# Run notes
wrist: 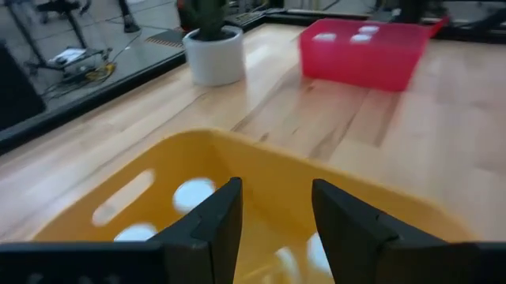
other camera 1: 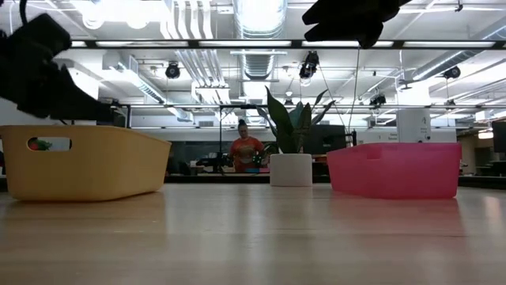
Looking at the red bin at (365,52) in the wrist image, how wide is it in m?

Looks like 0.171 m.

